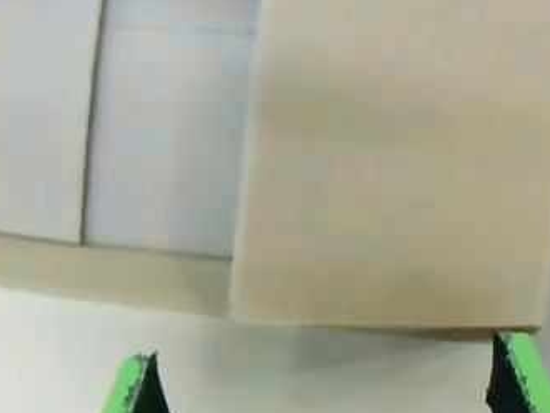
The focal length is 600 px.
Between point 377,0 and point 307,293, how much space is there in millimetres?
103

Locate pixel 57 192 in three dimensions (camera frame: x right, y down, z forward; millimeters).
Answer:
(-131, -9, 350)

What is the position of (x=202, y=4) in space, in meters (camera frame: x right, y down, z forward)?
(-0.041, -0.114, 0.328)

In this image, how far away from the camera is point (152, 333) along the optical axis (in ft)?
0.766

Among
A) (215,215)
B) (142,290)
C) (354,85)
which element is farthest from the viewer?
(215,215)

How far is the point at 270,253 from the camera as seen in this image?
0.207 metres

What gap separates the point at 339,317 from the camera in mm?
206

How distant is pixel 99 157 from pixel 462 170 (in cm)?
22.2

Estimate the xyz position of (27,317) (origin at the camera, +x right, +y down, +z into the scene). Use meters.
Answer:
(-0.105, 0.046, 0.239)

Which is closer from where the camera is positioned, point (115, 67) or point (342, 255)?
point (342, 255)

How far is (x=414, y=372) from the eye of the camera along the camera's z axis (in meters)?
0.219

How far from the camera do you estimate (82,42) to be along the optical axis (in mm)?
340

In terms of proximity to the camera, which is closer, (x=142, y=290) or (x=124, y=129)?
(x=142, y=290)

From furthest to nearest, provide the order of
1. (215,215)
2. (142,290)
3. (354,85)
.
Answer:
(215,215), (142,290), (354,85)

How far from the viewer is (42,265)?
0.288 meters

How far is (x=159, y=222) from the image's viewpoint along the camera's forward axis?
34.0 centimetres

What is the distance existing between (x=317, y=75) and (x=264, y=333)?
0.098 m

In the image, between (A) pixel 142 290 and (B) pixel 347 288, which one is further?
(A) pixel 142 290

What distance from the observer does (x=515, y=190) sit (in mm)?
195

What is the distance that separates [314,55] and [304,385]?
12.3cm

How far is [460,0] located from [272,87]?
71mm

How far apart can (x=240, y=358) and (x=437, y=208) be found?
9.5cm

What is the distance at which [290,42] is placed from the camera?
20.1 centimetres
